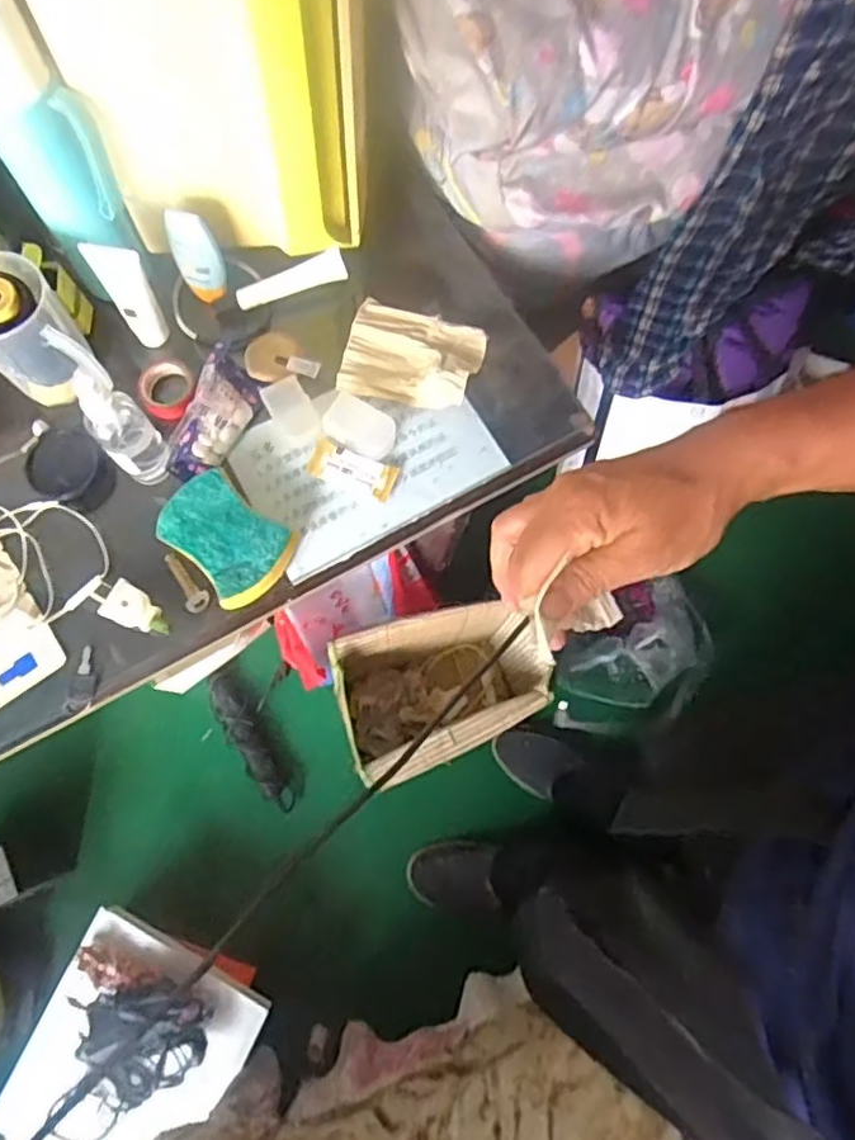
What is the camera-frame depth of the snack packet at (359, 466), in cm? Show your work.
Edges: (311, 455), (395, 487)
True span parallel to the image plane: about 7.6 cm
Span in the image = sqrt((395 - 311)^2 + (487 - 455)^2) = 90 px
Focal length: about 720 px
Distance from the camera = focal length * true span / span in the image = 720 * 7.6 / 90 = 60.8 cm
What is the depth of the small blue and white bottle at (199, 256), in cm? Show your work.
Edges: (171, 209), (217, 301)
True span parallel to the image plane: about 8.9 cm
Span in the image = sqrt((217 - 171)^2 + (301 - 209)^2) = 103 px
Distance from the camera = focal length * true span / span in the image = 720 * 8.9 / 103 = 62.2 cm
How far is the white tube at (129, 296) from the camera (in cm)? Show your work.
Edges: (88, 243), (158, 349)
True span parallel to the image plane: about 10.7 cm
Span in the image = sqrt((158 - 88)^2 + (349 - 243)^2) = 127 px
Distance from the camera = focal length * true span / span in the image = 720 * 10.7 / 127 = 60.7 cm
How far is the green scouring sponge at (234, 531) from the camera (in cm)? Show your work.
Edges: (172, 495), (275, 585)
True span parallel to the image plane: about 10.8 cm
Span in the image = sqrt((275 - 172)^2 + (585 - 495)^2) = 137 px
Distance from the camera = focal length * true span / span in the image = 720 * 10.8 / 137 = 56.8 cm
